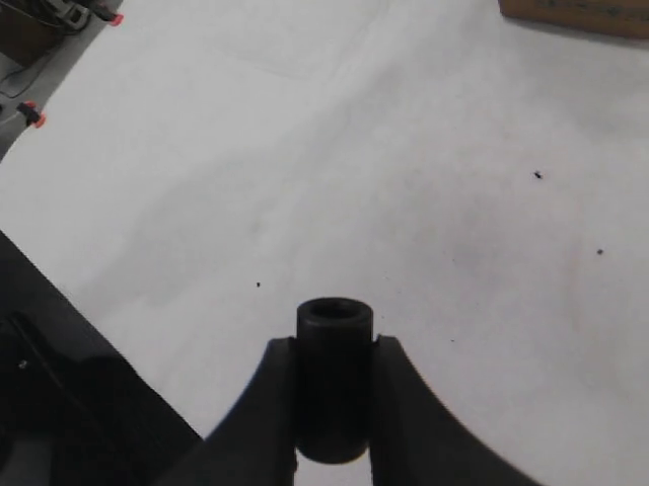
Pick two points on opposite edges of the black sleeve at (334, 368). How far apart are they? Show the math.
Real span ≈ 3.6 cm
Opposite edges: (334, 298), (334, 463)
Span in the image = 463 - 298 = 165 px
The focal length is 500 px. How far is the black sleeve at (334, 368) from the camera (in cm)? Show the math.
Depth = focal length · real span / span in the image = 500 · 3.6 / 165 = 10.9 cm
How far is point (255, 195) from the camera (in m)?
0.46
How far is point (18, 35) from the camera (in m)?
2.38
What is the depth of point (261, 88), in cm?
51.0
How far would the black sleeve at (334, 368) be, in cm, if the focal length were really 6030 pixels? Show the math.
Depth = focal length · real span / span in the image = 6030 · 3.6 / 165 = 131.6 cm
